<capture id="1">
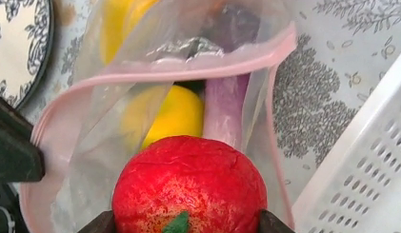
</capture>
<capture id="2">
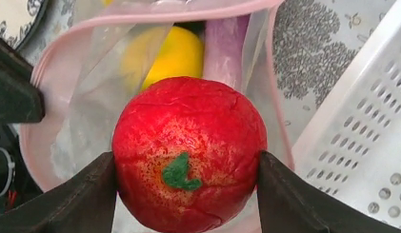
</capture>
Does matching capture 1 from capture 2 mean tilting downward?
No
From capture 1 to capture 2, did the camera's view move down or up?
Down
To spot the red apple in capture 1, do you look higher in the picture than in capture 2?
No
